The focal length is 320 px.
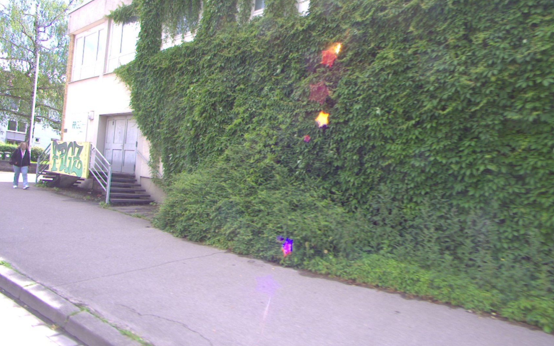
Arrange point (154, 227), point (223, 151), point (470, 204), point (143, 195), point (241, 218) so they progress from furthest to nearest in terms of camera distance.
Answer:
point (143, 195)
point (223, 151)
point (154, 227)
point (241, 218)
point (470, 204)

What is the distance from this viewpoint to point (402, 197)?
5454mm

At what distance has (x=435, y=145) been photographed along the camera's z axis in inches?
205

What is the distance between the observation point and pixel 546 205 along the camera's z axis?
423cm

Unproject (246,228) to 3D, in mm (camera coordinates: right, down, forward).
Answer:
(-567, 997, 5956)

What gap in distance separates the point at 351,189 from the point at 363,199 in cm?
27

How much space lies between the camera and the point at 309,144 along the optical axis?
21.6ft

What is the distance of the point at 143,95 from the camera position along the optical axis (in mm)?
11646

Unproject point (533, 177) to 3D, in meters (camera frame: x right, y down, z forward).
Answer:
(3.66, 0.06, 4.43)

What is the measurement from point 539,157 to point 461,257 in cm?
170

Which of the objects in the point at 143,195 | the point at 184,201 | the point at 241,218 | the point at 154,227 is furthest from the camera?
the point at 143,195

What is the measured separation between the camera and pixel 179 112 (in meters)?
9.89

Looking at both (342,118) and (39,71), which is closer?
(342,118)

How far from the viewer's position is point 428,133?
535 centimetres

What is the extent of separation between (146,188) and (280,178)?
22.3ft

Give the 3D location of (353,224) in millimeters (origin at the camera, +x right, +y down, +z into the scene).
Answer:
(1195, 772, 4958)

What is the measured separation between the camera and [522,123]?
15.1 ft

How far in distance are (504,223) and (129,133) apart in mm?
12807

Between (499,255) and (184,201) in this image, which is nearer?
(499,255)

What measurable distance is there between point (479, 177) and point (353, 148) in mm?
2192

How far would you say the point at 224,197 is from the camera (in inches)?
266

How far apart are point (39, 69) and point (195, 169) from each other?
24577 millimetres

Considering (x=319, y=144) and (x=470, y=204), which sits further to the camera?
(x=319, y=144)
